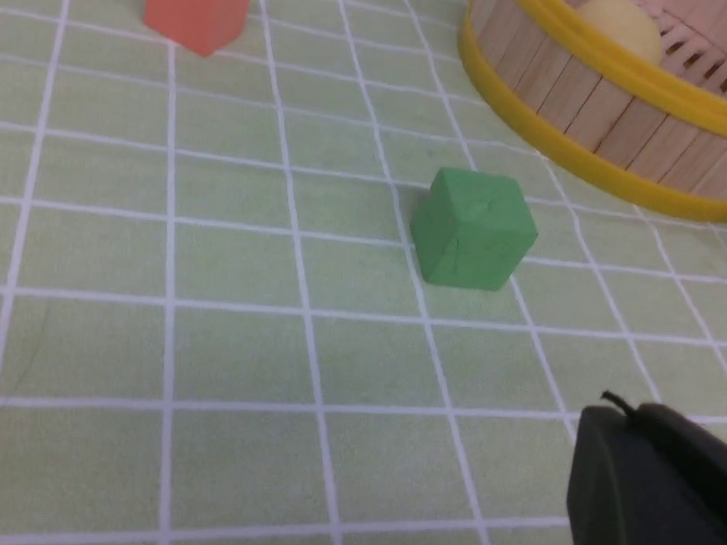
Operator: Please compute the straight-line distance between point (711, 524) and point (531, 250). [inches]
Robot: 9.7
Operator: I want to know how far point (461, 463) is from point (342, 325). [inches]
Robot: 2.5
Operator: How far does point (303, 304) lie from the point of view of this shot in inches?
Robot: 10.1
